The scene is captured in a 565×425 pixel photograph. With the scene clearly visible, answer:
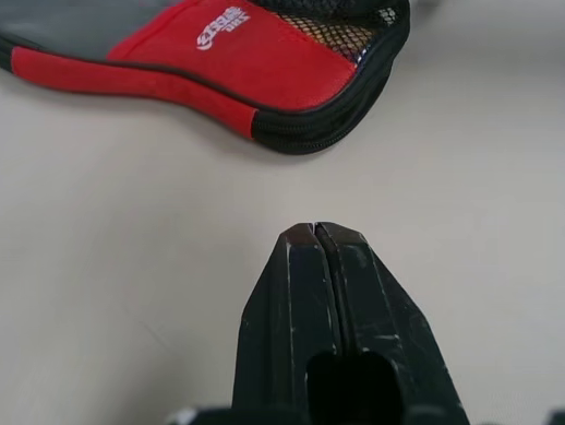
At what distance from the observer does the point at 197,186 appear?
0.636 ft

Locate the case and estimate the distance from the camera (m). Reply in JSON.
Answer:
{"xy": [224, 47], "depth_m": 0.207}

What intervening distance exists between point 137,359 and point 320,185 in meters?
0.104

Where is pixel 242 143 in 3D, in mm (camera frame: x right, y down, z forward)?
(-19, -33, 209)

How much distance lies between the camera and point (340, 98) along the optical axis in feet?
0.614

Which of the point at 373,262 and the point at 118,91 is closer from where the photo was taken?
the point at 373,262

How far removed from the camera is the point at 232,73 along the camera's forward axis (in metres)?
0.197

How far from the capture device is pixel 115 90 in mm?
211

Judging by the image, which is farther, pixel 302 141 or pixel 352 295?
pixel 302 141

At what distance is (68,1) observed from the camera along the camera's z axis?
23.9 cm

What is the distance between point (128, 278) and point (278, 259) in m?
0.111

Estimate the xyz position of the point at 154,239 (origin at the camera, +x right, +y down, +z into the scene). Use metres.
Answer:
(-0.053, 0.011, 0.178)

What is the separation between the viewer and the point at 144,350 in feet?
0.501

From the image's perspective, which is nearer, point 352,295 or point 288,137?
point 352,295

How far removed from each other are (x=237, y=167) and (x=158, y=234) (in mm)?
48

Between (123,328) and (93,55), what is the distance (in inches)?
5.52

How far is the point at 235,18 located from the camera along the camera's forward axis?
21.7 cm

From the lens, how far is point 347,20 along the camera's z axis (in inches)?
8.38
